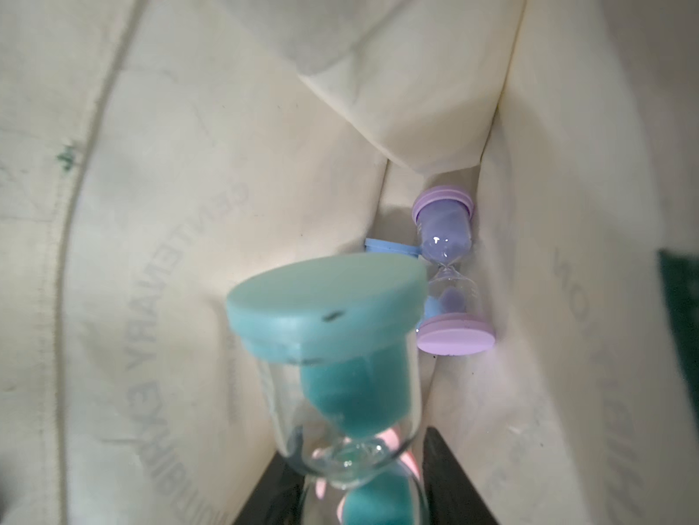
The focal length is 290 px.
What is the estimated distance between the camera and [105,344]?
4.85 inches

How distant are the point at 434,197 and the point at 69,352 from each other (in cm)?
19.3

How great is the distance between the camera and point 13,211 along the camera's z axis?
9.5 centimetres

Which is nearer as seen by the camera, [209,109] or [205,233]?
[209,109]

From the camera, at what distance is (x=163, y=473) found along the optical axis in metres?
0.14

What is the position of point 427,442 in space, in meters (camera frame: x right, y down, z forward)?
(0.020, 0.044, 0.076)

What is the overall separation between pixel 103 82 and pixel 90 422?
0.389ft

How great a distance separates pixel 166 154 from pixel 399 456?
0.402ft

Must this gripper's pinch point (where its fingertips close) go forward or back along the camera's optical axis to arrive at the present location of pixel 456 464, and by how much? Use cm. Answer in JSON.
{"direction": "back", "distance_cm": 2.5}

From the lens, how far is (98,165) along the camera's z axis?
0.10 m

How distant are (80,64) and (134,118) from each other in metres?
0.02

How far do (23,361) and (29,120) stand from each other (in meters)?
0.08

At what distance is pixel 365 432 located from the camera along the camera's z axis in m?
0.07

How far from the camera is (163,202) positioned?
0.401 feet

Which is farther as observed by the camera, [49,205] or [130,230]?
[130,230]

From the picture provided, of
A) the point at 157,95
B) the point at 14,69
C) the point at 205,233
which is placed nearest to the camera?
the point at 14,69

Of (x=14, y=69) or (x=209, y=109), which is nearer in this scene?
(x=14, y=69)

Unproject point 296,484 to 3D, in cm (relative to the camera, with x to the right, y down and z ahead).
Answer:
(-1.2, 4.9, 6.8)

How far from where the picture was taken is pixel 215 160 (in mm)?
125

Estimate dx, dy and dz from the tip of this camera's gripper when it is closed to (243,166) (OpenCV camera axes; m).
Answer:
(-0.050, -0.093, 0.040)

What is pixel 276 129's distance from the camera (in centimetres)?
13.3

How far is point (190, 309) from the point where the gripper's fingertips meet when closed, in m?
0.10

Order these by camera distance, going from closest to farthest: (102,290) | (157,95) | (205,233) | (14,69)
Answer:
1. (14,69)
2. (157,95)
3. (102,290)
4. (205,233)

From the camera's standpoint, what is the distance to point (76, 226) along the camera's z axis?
4.21 inches

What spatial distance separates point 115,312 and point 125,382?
0.03m

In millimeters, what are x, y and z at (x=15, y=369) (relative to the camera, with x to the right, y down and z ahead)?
(-116, 34, 102)
